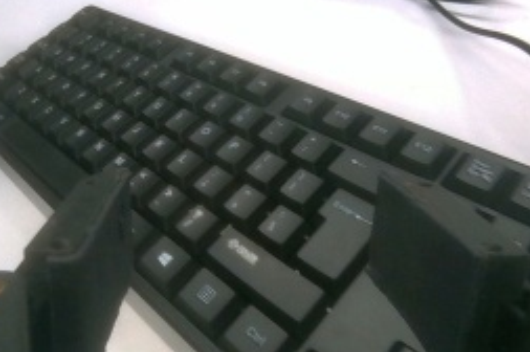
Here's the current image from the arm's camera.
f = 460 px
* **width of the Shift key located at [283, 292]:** 16 mm
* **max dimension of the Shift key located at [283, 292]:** 43 mm
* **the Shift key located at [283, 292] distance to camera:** 153 mm
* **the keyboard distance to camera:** 202 mm
